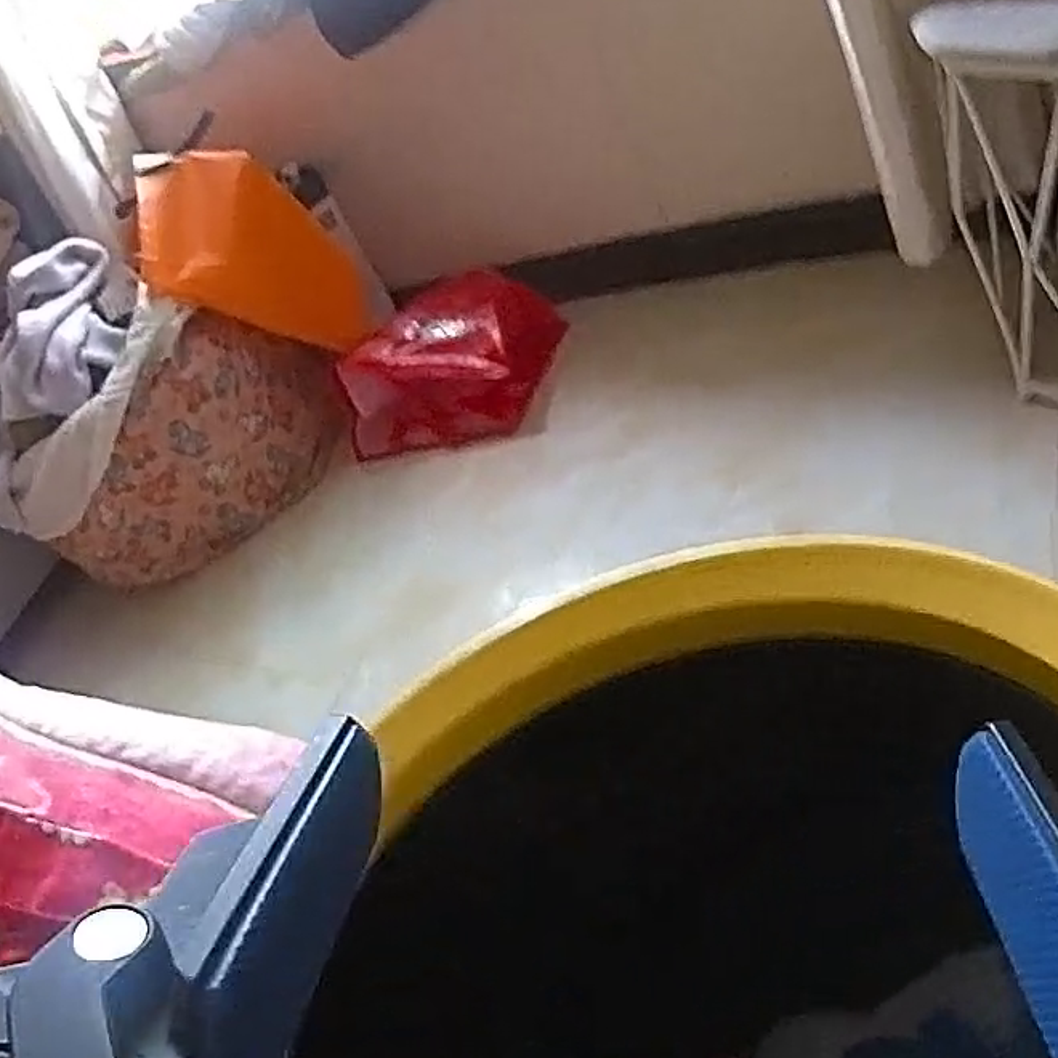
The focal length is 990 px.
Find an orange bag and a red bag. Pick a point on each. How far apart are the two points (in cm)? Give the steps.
Orange bag: at (226, 241), depth: about 135.8 cm
Red bag: at (457, 364), depth: about 142.7 cm
Gap in the image plane: about 40.8 cm
Depth gap = 142.7 - 135.8 = 6.9 cm
Distance = sqrt(gap in the image plane^2 + depth gap^2) = sqrt(40.8^2 + 6.9^2) = 41.4 cm
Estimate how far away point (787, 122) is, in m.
1.30
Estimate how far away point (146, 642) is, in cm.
139.5
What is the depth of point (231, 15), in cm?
139.9
